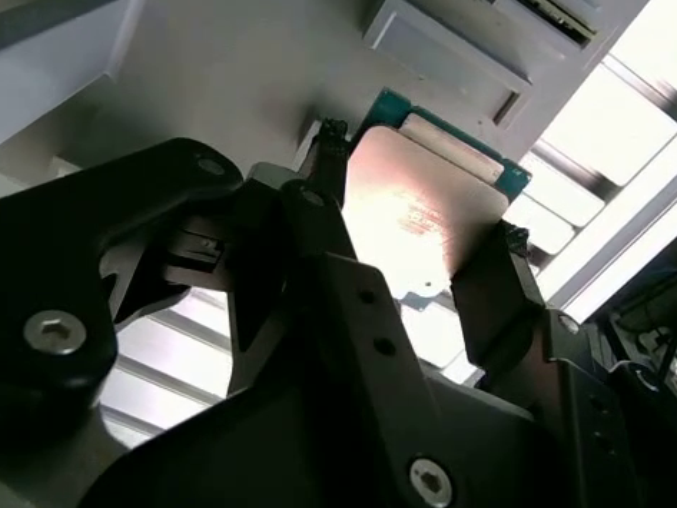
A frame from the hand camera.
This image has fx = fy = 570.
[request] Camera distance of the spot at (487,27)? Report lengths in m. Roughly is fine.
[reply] The camera sees the spot at (487,27) at a depth of 0.18 m.
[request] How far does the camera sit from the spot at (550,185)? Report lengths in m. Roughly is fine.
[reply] Seen from the camera, the spot at (550,185) lies at a depth of 0.22 m.
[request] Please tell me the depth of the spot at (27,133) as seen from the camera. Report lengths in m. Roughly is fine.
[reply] The distance from the camera to the spot at (27,133) is 0.22 m.
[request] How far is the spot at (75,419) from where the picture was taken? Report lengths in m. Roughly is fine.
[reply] By my estimate, the spot at (75,419) is 0.07 m from the camera.
